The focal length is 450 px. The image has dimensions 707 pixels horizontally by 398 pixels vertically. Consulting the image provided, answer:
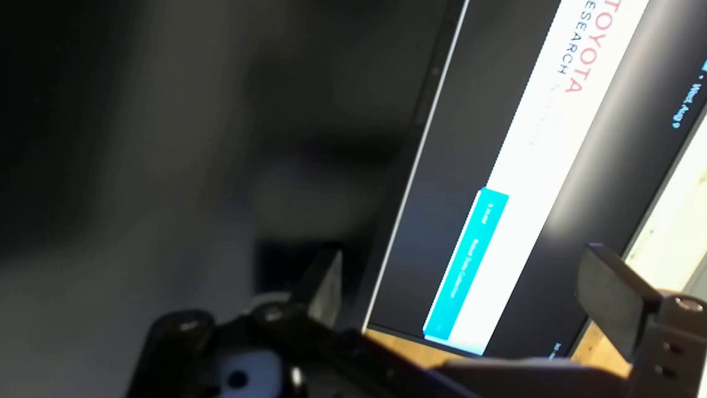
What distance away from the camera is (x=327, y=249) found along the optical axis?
0.484ft

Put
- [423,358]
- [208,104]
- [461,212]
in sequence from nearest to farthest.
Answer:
[208,104], [461,212], [423,358]

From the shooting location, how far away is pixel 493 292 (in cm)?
132.7

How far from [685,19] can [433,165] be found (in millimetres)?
680

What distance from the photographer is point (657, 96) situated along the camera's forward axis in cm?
110.0

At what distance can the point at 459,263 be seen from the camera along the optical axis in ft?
4.36

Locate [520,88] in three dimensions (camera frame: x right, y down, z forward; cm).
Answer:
(43.1, -28.4, 115.9)

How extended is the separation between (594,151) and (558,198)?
14.9 cm

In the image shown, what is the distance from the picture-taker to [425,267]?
1362 millimetres

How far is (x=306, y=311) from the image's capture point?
0.11m

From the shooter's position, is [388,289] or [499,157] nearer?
[499,157]

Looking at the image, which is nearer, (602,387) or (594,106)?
(602,387)

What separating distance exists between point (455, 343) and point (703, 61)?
99.9cm

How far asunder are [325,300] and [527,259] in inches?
49.55

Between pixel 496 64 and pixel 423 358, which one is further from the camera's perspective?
pixel 423 358

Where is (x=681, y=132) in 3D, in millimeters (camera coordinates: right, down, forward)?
(822, -167, 1111)

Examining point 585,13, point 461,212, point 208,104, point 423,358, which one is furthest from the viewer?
point 423,358

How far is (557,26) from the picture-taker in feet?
3.61

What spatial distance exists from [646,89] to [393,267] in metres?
0.82

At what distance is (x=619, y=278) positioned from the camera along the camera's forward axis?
13.1 centimetres

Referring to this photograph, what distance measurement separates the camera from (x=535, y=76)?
114.3 centimetres

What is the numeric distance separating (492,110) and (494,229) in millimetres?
332

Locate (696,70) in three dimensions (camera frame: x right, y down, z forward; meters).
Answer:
(0.824, -0.307, 1.067)
